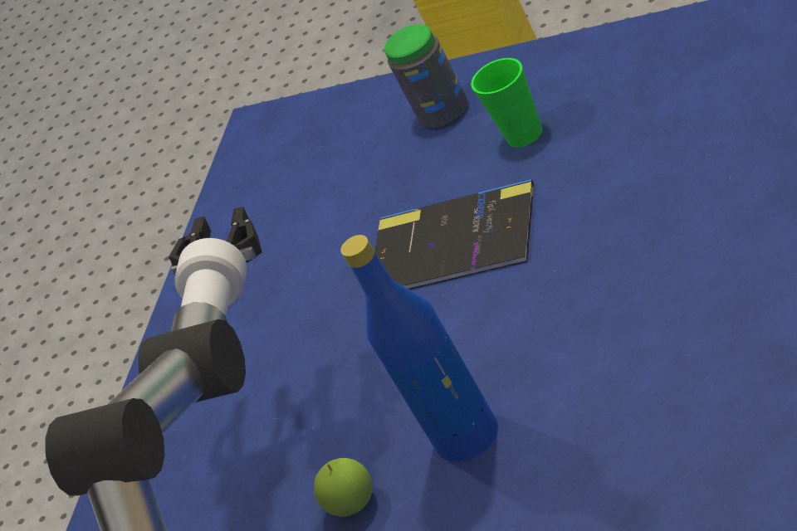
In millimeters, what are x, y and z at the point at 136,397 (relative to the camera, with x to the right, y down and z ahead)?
(-256, 130, 1711)

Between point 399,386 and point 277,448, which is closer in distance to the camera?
point 399,386

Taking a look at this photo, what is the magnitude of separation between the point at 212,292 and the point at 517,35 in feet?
5.23

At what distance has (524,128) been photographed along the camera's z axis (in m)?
2.26

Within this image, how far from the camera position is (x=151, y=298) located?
396.3cm

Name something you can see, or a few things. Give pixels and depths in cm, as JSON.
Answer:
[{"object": "jar", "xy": [425, 76], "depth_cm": 233.1}, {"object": "bottle", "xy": [422, 360], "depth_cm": 182.0}]

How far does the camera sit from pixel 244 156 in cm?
254.6

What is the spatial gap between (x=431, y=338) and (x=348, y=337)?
1.146 feet

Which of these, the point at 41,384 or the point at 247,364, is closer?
the point at 247,364

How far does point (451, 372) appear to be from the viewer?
184.8cm

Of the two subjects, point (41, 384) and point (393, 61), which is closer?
point (393, 61)

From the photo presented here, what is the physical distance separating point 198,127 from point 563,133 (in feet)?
7.46

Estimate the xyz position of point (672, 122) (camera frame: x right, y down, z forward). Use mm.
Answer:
(344, -180, 2192)

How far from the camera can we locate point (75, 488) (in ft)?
5.47

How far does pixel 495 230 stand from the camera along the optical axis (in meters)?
2.17

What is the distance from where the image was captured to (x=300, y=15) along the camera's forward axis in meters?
4.61

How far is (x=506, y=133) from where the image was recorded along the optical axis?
227.6cm

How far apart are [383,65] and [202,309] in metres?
2.46
